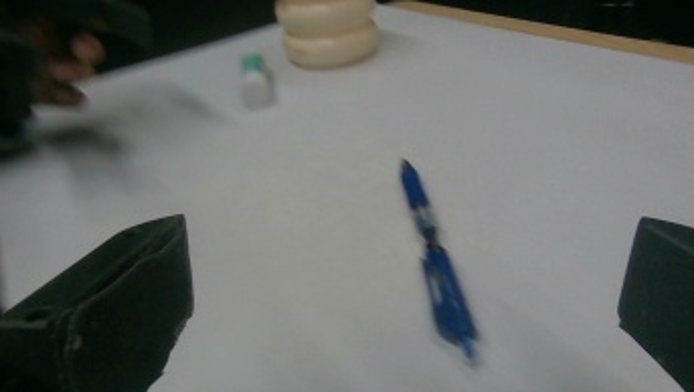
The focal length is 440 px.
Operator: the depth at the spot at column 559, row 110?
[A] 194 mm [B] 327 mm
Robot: B
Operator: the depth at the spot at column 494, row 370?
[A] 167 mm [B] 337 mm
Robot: A
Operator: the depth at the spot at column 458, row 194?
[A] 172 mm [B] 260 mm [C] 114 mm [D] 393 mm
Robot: B
